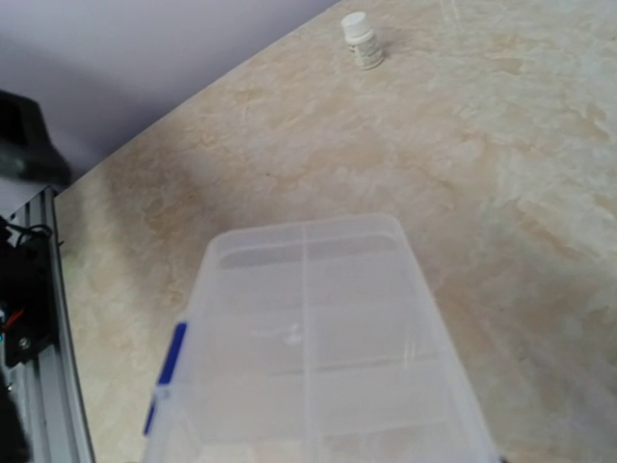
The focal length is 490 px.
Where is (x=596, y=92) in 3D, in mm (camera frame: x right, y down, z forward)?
(259, -124, 389)

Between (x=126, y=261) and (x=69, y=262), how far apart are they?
9.7cm

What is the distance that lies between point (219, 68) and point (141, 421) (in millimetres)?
534

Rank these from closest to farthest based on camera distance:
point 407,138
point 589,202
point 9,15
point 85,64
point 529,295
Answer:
point 529,295 → point 589,202 → point 407,138 → point 9,15 → point 85,64

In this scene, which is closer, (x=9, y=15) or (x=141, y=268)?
(x=141, y=268)

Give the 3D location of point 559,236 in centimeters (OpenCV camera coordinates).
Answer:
(17.9, 0.3, 32.0)

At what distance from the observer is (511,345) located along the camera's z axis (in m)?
0.288

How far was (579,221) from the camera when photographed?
32.1 cm

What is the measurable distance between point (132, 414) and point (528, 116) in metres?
0.416

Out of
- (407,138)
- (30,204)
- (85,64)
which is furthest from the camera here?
(30,204)

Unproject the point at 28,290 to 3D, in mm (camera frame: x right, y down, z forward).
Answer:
(-300, 64, 493)

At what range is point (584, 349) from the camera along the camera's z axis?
26.7 cm

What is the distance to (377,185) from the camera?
421 millimetres

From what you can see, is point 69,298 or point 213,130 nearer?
point 69,298

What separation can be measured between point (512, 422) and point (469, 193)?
7.18 inches

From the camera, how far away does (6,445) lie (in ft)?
0.401

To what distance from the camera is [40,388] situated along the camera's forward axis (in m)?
0.425

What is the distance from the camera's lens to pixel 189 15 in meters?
0.656

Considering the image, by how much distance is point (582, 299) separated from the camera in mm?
286

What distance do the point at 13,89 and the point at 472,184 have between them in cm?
58.2

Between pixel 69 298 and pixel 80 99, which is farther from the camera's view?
pixel 80 99

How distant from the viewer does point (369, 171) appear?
17.17 inches

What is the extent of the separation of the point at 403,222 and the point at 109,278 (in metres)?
0.304
